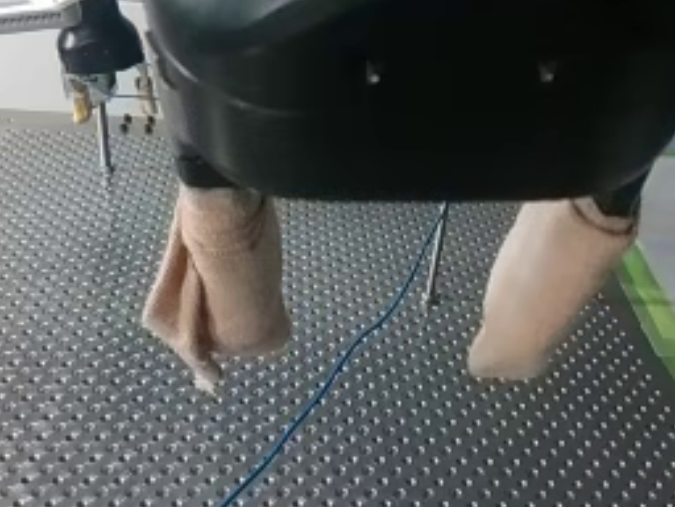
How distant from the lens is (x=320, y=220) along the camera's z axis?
867mm

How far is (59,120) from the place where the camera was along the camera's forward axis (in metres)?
1.04

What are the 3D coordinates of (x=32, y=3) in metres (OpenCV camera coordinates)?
(-0.233, -0.190, 0.622)

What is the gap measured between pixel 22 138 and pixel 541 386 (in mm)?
685

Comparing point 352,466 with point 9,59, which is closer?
point 352,466

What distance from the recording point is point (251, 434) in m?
0.58

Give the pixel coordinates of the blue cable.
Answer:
(333, 371)

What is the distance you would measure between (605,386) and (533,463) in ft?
0.40

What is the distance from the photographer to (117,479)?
54.1cm

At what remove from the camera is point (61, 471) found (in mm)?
541

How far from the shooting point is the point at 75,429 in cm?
57.6

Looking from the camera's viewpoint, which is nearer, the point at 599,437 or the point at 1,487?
the point at 1,487

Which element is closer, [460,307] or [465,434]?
[465,434]

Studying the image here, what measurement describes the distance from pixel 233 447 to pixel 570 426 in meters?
0.26

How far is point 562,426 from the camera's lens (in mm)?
618

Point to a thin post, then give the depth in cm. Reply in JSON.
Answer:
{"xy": [433, 262], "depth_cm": 73.1}

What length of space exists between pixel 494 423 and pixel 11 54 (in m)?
1.11

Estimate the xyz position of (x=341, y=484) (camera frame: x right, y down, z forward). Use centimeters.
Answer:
(0.3, 16.0, 55.0)

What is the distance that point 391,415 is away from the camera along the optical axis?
2.010 ft
